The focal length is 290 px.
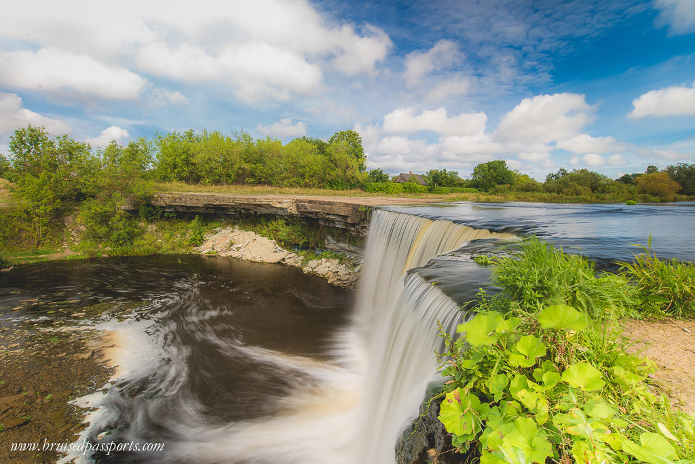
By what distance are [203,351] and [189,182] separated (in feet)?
99.2

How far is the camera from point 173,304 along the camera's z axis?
10.6 meters

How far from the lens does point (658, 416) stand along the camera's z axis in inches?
67.0

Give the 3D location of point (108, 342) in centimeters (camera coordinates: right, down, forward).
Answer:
(-617, 286, 760)

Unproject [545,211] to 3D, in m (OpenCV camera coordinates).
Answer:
(9.72, -1.02, 14.48)

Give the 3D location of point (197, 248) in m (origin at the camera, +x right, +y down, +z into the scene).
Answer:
(-9.78, 1.09, 19.28)

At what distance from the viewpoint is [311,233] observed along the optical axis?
17.3 meters

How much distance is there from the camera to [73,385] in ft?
19.0

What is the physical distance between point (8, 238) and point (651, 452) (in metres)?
26.9

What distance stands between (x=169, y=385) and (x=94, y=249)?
1666 cm

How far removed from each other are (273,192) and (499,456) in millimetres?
25673

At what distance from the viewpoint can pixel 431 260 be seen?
17.5 feet

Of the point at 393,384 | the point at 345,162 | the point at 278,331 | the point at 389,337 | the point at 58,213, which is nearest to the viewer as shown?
the point at 393,384

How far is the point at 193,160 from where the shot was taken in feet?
101

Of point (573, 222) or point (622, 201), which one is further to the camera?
point (622, 201)

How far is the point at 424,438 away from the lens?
7.77ft

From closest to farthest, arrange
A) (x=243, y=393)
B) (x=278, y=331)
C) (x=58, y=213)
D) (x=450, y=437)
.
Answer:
(x=450, y=437)
(x=243, y=393)
(x=278, y=331)
(x=58, y=213)

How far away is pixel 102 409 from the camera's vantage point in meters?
5.30

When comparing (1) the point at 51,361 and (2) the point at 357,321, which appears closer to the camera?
(1) the point at 51,361

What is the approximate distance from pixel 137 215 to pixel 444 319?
24.1 m

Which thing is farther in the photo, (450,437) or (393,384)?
(393,384)

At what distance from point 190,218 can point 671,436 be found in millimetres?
24133

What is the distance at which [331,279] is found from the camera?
1409cm
